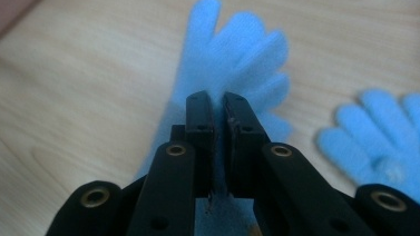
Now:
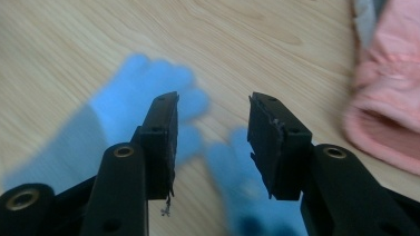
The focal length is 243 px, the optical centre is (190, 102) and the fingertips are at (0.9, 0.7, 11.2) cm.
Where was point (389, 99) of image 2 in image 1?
out of view
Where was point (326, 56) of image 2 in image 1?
[402, 0]
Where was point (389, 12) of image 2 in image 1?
out of view
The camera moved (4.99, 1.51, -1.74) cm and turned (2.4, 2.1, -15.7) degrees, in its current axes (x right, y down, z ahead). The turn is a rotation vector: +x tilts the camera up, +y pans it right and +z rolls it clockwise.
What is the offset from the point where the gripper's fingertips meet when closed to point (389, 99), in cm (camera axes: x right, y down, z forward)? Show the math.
In image 1: out of view, so can't triangulate
Depth ≈ 14.2 cm
Right of the camera ≈ 11.8 cm
Down from the camera ≈ -0.1 cm
From the fingertips = (right, down, depth) - fingertips = (11.8, -0.1, 14.2) - (0.9, 0.7, 11.2) = (10.9, -0.8, 3.0) cm
Is that point where the fingertips would close? no
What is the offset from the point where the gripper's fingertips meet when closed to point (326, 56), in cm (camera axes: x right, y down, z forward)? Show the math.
In image 1: (402, 0)
Lens distortion: small
Corrected for the turn = (402, 0) rotated by (-2.4, -2.1, 15.7) degrees = (402, 72)
Parallax in x = 402 - 326 = 76 px
Pixels from centre = 402 - 190 = 212 px
Depth = (focal length × move right - pixels from centre × move ahead) / parallax = (243 × 4.99 - 212 × (-1.74)) / 76 = (1212.57 - (-368.88)) / 76 = 1581.45 / 76 = 20.8 cm
Right of the camera ≈ 11.8 cm
Down from the camera ≈ -4.0 cm
From the fingertips = (right, down, depth) - fingertips = (11.8, -4.0, 20.8) - (0.9, 0.7, 11.2) = (10.9, -4.7, 9.6) cm
Is that point where the fingertips would close? no
